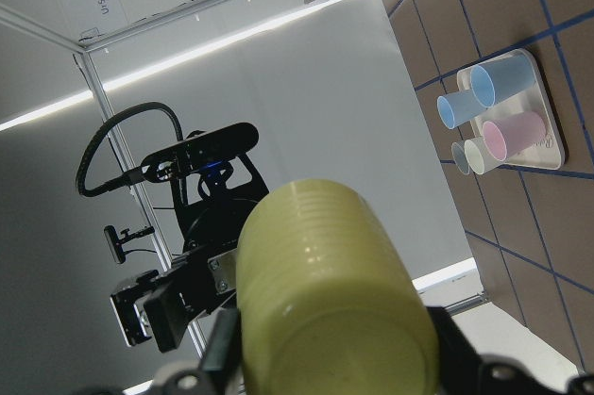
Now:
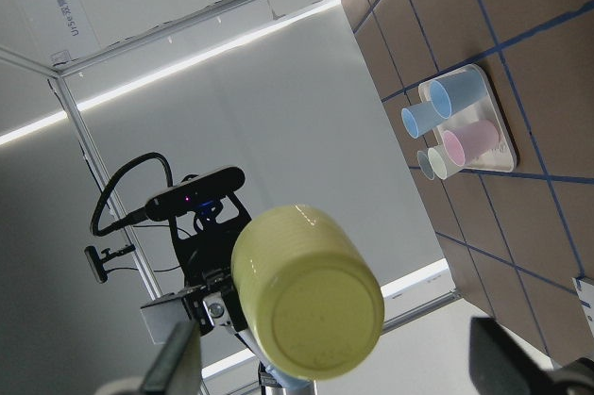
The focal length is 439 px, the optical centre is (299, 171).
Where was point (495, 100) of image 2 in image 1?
[544, 89]
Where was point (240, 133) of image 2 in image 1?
[265, 119]
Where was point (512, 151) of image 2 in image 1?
[560, 146]
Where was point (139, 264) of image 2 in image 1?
[157, 246]
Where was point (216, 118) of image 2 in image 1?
[242, 102]
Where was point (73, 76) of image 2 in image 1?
[98, 52]
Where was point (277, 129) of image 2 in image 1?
[303, 116]
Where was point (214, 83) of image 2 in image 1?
[242, 67]
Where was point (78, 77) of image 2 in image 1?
[104, 54]
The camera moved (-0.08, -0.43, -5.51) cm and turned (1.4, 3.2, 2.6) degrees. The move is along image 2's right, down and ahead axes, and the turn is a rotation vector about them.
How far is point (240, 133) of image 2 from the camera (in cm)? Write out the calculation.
In image 1: (265, 119)
Lens distortion: small
With the camera's turn undone = (265, 119) rotated by (-1.4, -3.2, -2.6) degrees = (238, 132)
Parallax in x = 238 - 240 = -2 px, too small to triangulate
Estimated depth ≈ 261.1 cm
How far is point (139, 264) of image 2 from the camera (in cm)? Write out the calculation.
In image 1: (157, 246)
Lens distortion: small
With the camera's turn undone = (157, 246) rotated by (-1.4, -3.2, -2.6) degrees = (133, 266)
Parallax in x = 133 - 139 = -6 px, too small to triangulate
Estimated depth ≈ 150.6 cm
